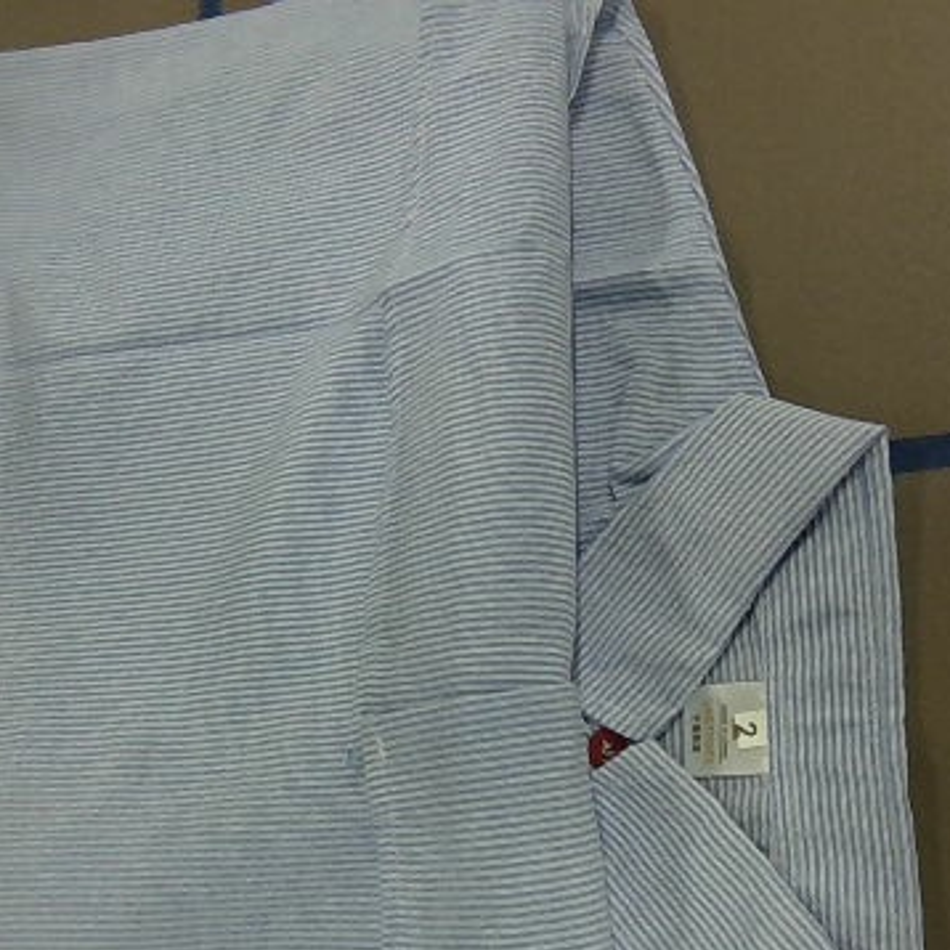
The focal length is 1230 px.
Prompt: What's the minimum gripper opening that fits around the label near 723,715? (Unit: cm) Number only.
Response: 2.3

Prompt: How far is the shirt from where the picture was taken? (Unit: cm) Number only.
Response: 39.8

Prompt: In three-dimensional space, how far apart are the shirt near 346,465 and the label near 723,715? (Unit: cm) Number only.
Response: 14.9

